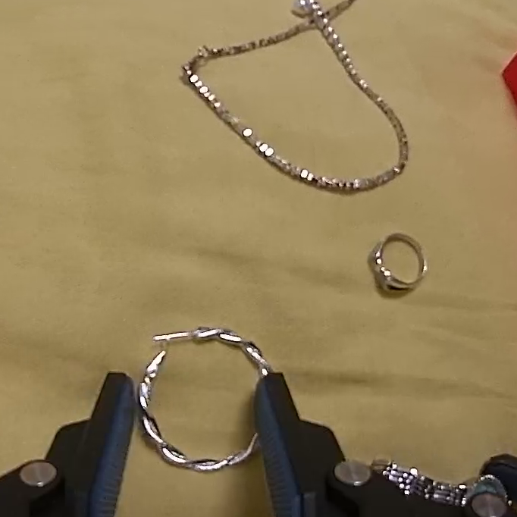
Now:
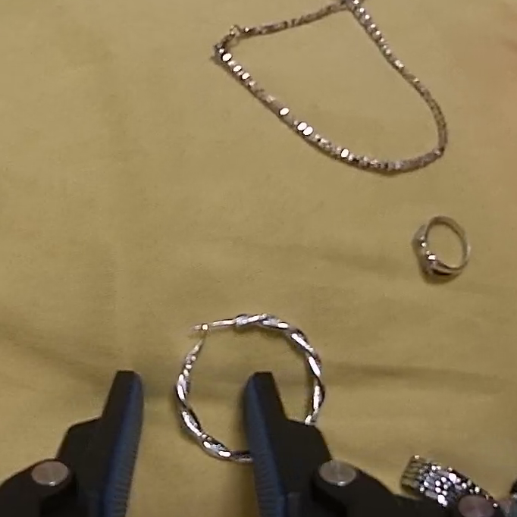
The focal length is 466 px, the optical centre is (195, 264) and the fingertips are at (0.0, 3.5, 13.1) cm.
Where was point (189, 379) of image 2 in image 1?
[151, 387]
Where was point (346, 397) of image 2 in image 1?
[315, 403]
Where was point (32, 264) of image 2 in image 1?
[8, 278]
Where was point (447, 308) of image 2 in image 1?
[403, 321]
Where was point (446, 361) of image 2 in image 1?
[401, 370]
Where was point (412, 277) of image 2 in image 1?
[368, 291]
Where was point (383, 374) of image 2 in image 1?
[345, 382]
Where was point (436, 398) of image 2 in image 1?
[392, 404]
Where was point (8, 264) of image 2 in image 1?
out of view
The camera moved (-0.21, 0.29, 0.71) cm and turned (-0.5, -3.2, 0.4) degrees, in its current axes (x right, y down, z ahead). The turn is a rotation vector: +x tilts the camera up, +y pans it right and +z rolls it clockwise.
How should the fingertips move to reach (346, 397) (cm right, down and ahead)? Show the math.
In image 1: (315, 403)
Lens distortion: too large to triangulate
Depth by eye ~ 11.1 cm
Right of the camera ~ 3.9 cm
Down from the camera ~ 3.4 cm
From the fingertips = (right, down, depth) - fingertips = (3.9, 3.4, 11.1) - (0.0, 3.5, 13.1) = (3.9, -0.1, -2.0) cm
If I closed now, would that point be between the fingertips? maybe
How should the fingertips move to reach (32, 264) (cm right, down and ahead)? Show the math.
In image 1: (8, 278)
Lens distortion: large, but it mostly cancels out here
Without the rotation = (8, 278) rotated by (0.5, 3.2, -0.4) degrees = (38, 275)
Disparity in y = 275 - 264 = 11 px
Pixels from centre = 275 - 264 = 11 px
Depth = (focal length * move down - pixels from centre * move ahead) / disparity = (466 * 0.29 - 11 * 0.71) / 11 = (135.14 - 7.81) / 11 = 127.33 / 11 = 11.6 cm
Right of the camera ~ -4.2 cm
Down from the camera ~ 0.0 cm
From the fingertips = (right, down, depth) - fingertips = (-4.2, 0.0, 11.6) - (0.0, 3.5, 13.1) = (-4.2, -3.5, -1.5) cm
If I closed now, would that point be between the fingertips? no
